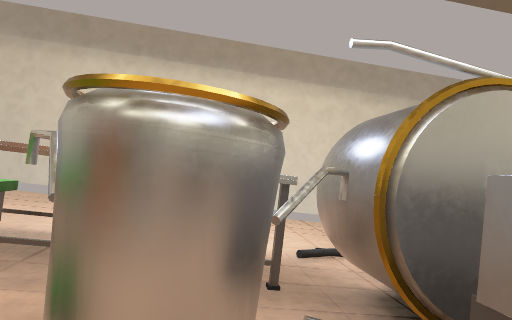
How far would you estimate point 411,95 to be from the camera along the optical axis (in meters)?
10.802

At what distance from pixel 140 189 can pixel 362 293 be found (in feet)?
8.432

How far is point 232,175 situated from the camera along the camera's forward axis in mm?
1099

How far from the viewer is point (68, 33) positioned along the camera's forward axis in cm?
945.5

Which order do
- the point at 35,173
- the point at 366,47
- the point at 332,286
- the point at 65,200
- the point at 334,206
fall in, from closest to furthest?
1. the point at 65,200
2. the point at 366,47
3. the point at 334,206
4. the point at 332,286
5. the point at 35,173

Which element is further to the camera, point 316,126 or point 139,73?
point 316,126

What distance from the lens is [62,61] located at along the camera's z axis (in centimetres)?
941.4

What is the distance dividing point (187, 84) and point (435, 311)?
1.825 metres

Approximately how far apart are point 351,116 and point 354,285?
310.89 inches

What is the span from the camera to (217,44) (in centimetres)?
1001.0

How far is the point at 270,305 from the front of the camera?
2.472 m

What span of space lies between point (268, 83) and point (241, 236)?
9361mm

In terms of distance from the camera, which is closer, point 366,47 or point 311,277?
point 366,47

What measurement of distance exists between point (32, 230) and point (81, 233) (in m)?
3.466

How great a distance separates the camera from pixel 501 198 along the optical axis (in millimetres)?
1484

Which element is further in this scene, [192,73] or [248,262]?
[192,73]

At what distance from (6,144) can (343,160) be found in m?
2.439

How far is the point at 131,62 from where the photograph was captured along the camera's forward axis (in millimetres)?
9664

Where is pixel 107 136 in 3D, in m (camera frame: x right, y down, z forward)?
(-0.427, -0.068, 1.028)

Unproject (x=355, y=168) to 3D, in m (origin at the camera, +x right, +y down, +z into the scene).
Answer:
(0.674, 0.058, 2.424)

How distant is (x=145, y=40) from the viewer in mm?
9733

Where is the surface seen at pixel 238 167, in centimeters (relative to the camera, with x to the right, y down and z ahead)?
(-5.4, 2.3, 111.0)

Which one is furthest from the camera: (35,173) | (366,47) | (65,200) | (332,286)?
(35,173)
